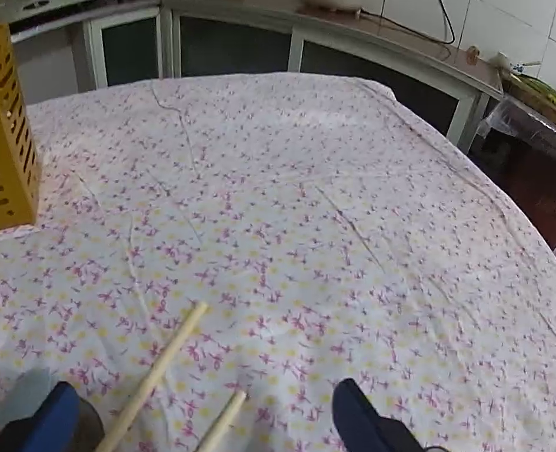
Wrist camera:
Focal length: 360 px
[request] how far is the spot at <139, 253> from the spot at <486, 152> in real life
In centimetres, please.
[reply] 133.5
[request] how far is the spot at <15, 135> from the spot at <1, 123> in real life
In centimetres, please.
[reply] 2.6
[request] how far is the spot at <449, 33> from the spot at <486, 274> in real life
In centimetres, please.
[reply] 132.2
[request] Distance from camera to the spot at <1, 123>: does it exceed 40 centimetres?
[reply] No.
[request] What's the z-distance of the spot at <486, 274> from the camera? In centimetres, please.
[reply] 24.0
[request] Judging by depth only, is the spot at <449, 33> nearer to the viewer than the spot at <15, 135>?
[reply] No.
